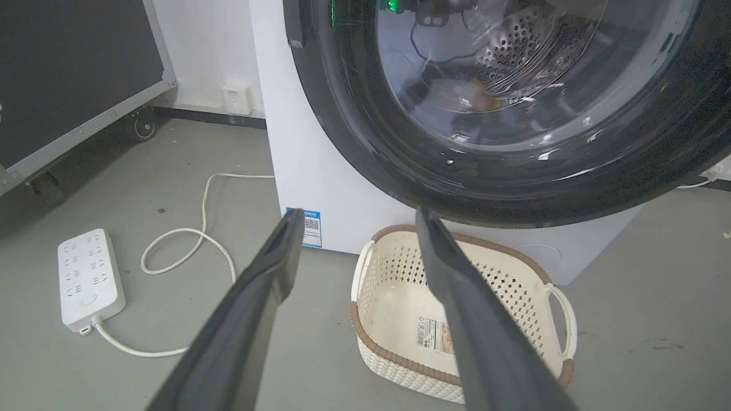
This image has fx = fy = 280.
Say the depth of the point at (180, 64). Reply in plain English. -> From the lens, the point at (180, 64) is about 942 millimetres away.
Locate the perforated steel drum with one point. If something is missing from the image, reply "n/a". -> (531, 51)
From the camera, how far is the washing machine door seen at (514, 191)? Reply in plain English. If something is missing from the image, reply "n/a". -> The z-distance from the camera to the washing machine door seen at (514, 191) is 384 millimetres.
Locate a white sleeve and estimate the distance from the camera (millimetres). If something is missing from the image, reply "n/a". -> n/a
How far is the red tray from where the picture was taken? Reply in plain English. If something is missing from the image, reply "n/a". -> n/a
